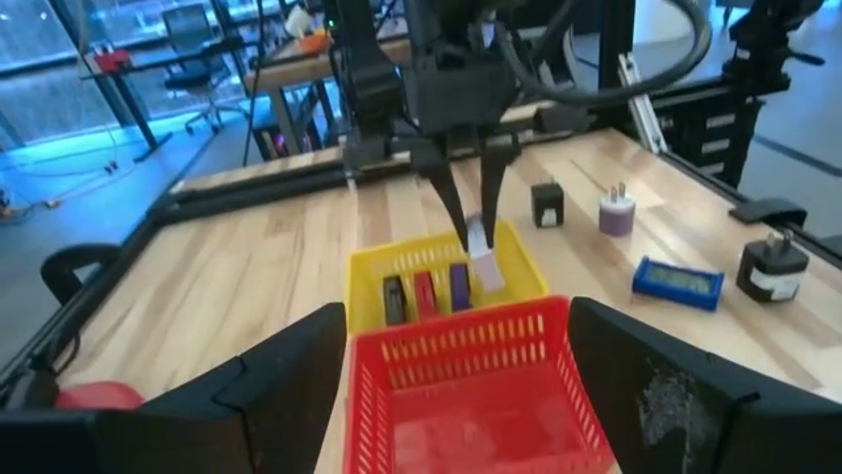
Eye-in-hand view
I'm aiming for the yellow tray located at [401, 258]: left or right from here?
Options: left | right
left
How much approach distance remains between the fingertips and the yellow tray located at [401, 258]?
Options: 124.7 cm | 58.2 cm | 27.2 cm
27.2 cm
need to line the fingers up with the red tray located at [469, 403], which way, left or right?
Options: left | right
right
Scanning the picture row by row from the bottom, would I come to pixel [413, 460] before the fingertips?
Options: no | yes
yes
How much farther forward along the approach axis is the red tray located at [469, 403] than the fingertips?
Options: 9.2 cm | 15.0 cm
15.0 cm
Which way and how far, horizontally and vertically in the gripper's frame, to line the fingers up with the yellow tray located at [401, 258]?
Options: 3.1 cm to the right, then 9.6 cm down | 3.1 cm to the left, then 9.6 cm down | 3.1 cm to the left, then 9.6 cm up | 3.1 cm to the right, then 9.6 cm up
3.1 cm to the left, then 9.6 cm down
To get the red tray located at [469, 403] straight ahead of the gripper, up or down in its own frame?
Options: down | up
down
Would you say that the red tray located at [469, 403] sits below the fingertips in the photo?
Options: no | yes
yes
